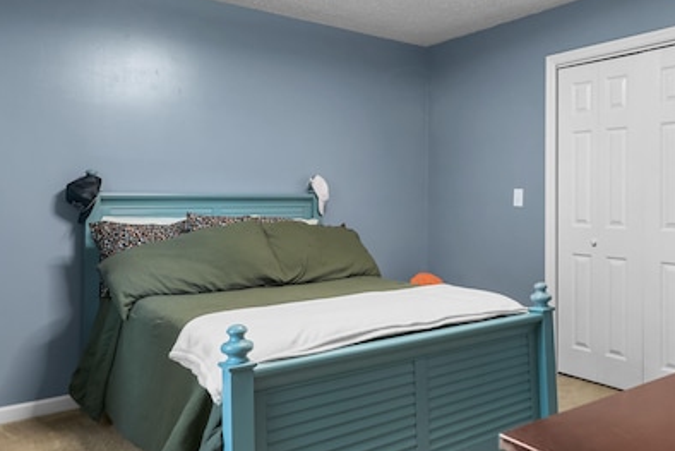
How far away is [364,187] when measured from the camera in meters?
4.31

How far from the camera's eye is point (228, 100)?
3.76 m

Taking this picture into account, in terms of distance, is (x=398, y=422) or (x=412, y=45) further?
(x=412, y=45)

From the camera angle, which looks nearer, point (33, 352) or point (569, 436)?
point (569, 436)

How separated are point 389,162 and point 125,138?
185 cm

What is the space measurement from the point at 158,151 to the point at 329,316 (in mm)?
1931

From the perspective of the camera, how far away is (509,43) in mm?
3844

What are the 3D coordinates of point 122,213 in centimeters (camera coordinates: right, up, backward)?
(-117, 7, -341)

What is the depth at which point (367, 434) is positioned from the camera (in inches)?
77.9

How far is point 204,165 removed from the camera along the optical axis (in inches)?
146

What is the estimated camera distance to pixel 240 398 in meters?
1.72

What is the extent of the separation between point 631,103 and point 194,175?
264cm

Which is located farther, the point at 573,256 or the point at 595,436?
the point at 573,256

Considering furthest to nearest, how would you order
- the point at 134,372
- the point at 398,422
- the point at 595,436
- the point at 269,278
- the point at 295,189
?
the point at 295,189 > the point at 269,278 > the point at 134,372 > the point at 398,422 > the point at 595,436

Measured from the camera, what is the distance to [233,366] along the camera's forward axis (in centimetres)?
171

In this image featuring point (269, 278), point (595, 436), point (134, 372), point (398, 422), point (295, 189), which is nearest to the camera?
point (595, 436)

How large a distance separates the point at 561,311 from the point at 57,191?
3.03 metres

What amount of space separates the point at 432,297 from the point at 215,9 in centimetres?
238

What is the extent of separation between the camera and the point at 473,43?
4.14 meters

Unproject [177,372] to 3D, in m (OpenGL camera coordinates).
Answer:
(-0.56, -0.52, -2.18)

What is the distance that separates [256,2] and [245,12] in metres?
0.14

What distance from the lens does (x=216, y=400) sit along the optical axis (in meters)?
1.80

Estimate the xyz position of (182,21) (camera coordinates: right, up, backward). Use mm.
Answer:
(-917, 1231, -3597)
